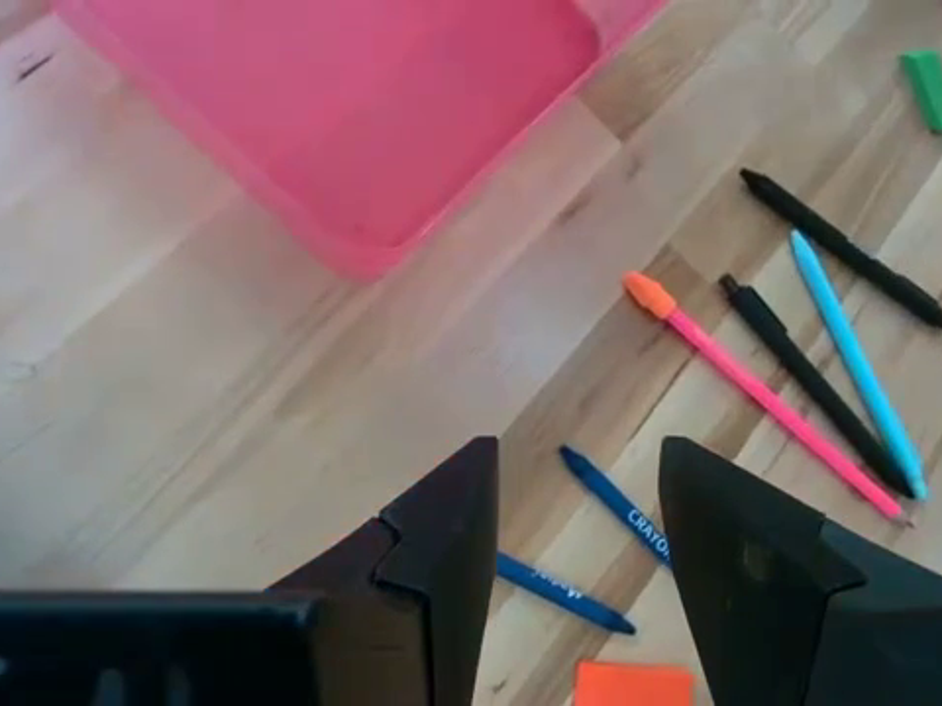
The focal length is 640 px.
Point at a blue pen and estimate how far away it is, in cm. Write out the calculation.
Position in the image: (874, 399)
Edges: (791, 235), (926, 497)
Size in pixels = √((926 − 791)² + (497 − 235)²) = 295 px
Physical size ≈ 14.5 cm
Depth = focal length × physical size / size in pixels = 640 × 14.5 / 295 = 31.5 cm
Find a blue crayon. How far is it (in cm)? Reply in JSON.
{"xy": [591, 477], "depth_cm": 26.1}
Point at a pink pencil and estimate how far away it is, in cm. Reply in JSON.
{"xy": [648, 293], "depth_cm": 27.7}
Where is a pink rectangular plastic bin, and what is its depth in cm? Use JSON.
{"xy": [360, 100], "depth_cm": 25.4}
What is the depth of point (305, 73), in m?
0.248
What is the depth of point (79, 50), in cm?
22.5
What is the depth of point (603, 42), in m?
0.292
